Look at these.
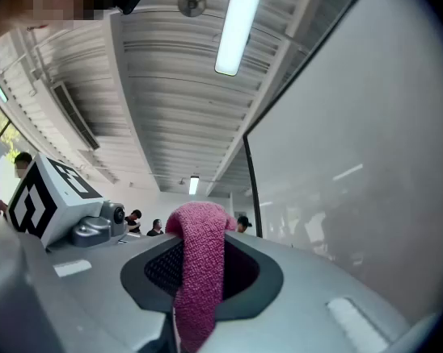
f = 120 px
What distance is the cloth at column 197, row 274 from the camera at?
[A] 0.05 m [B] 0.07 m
[B] 0.07 m
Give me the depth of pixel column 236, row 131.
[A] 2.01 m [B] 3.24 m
[A] 2.01 m
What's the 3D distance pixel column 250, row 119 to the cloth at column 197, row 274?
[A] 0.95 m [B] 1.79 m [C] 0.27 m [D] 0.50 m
[B] 1.79 m
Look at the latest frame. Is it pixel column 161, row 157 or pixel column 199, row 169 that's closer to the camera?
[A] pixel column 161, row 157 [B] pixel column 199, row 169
[A] pixel column 161, row 157
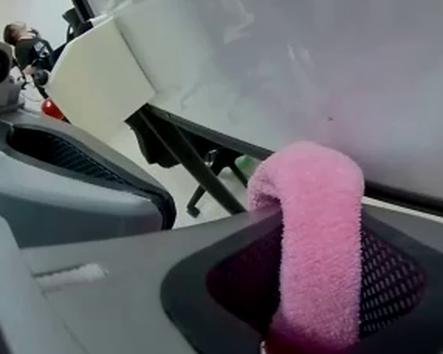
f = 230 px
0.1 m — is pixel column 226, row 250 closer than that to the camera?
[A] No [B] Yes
[B] Yes
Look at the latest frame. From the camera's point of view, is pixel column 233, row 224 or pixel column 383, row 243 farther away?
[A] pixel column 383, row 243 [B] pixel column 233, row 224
[B] pixel column 233, row 224
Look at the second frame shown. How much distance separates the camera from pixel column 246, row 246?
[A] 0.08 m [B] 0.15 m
[A] 0.08 m
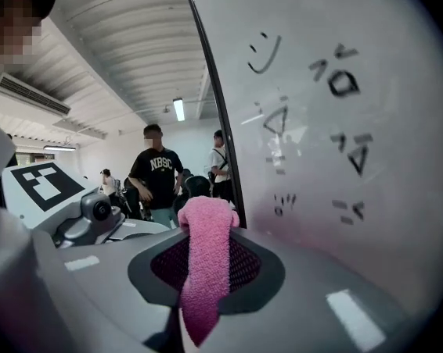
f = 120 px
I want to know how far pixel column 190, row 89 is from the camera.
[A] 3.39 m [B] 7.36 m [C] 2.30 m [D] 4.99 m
[C] 2.30 m
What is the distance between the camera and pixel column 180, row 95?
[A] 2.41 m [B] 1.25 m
[A] 2.41 m
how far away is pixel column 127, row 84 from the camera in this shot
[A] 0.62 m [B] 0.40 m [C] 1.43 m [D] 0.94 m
[C] 1.43 m
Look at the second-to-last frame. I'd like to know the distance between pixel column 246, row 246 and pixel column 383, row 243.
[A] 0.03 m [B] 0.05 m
[B] 0.05 m
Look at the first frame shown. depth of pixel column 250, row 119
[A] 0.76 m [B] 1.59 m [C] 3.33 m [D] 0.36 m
[B] 1.59 m
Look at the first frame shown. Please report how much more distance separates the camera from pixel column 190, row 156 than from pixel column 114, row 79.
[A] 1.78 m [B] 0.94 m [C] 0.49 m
[A] 1.78 m
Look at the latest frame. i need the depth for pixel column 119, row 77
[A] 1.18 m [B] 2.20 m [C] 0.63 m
[A] 1.18 m
